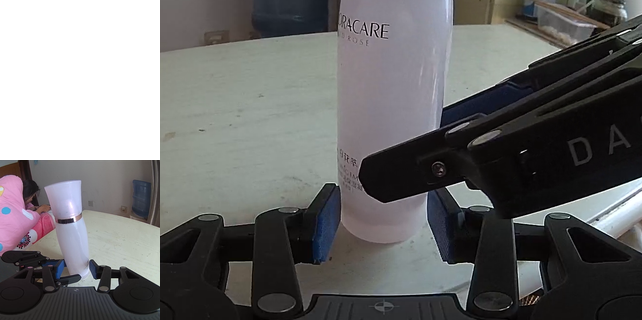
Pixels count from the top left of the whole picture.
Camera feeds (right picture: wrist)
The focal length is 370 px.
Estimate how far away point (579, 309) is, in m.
0.055
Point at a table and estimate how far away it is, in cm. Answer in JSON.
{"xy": [207, 124], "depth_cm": 25.5}
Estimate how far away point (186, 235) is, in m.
0.081
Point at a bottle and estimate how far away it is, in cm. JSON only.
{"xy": [395, 85], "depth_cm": 13.0}
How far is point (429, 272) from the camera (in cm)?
15.3
